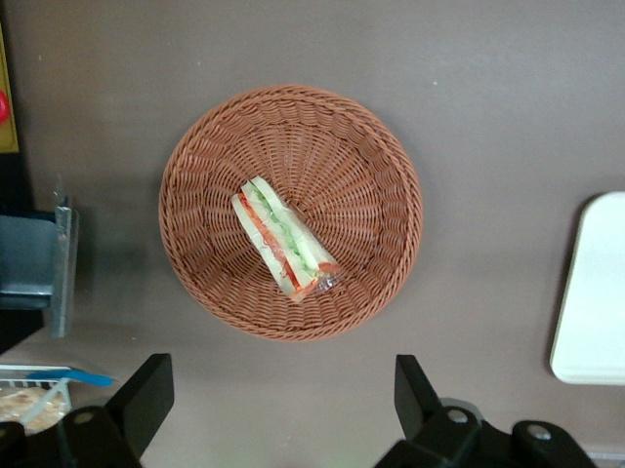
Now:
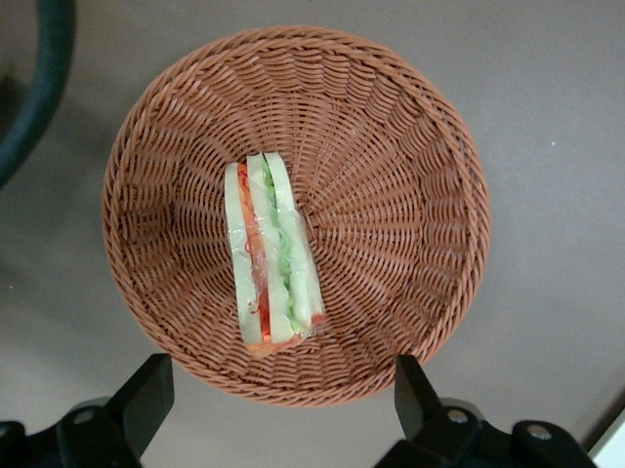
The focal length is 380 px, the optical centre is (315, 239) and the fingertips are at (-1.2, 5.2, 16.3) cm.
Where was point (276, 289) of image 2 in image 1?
[291, 258]
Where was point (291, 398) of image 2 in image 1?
[339, 327]
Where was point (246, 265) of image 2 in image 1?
[268, 252]
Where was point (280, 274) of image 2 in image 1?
[290, 248]
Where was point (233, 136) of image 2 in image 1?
[226, 177]
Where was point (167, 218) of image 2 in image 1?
[210, 249]
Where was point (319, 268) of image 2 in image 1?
[319, 236]
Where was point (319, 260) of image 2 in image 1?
[317, 231]
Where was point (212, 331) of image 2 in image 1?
[271, 307]
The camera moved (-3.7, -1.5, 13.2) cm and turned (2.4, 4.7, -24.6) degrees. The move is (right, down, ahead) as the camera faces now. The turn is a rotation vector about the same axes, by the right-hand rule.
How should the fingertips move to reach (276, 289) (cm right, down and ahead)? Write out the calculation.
Same point in image 1: (291, 258)
Lens distortion: small
Corrected for the turn = (291, 258) rotated by (-2.4, -4.7, 24.6) degrees = (251, 255)
Parallax in y = 255 - 289 = -34 px
Pixels from centre = 255 - 239 = 16 px
Depth = (focal length × move down - pixels from centre × move ahead) / parallax = (380 × (-1.5) - 16 × 13.2) / (-34) = (-570 - 211.2) / (-34) = -781.2 / (-34) = 23.0 cm
Right of the camera = (x - centre x) × depth / focal length = (276 - 315) × 23.0 / 380 = -2.4 cm
Down from the camera = (y - centre y) × depth / focal length = (289 - 239) × 23.0 / 380 = 3.0 cm
Offset = (right, down, depth) - fingertips = (-2.4, 3.0, 23.0) - (-1.2, 5.2, 16.3) = (-1.2, -2.2, 6.7) cm
Between the fingers? no
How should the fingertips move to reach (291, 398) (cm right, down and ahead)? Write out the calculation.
Same point in image 1: (339, 327)
Lens distortion: small
Corrected for the turn = (339, 327) rotated by (-2.4, -4.7, 24.6) degrees = (266, 339)
Parallax in y = 339 - 398 = -59 px
Pixels from centre = 339 - 239 = 100 px
Depth = (focal length × move down - pixels from centre × move ahead) / parallax = (380 × (-1.5) - 100 × 13.2) / (-59) = (-570 - 1320) / (-59) = -1890 / (-59) = 32.0 cm
Right of the camera = (x - centre x) × depth / focal length = (291 - 315) × 32.0 / 380 = -2.0 cm
Down from the camera = (y - centre y) × depth / focal length = (398 - 239) × 32.0 / 380 = 13.4 cm
Offset = (right, down, depth) - fingertips = (-2.0, 13.4, 32.0) - (-1.2, 5.2, 16.3) = (-0.8, 8.2, 15.7) cm
Between the fingers? no
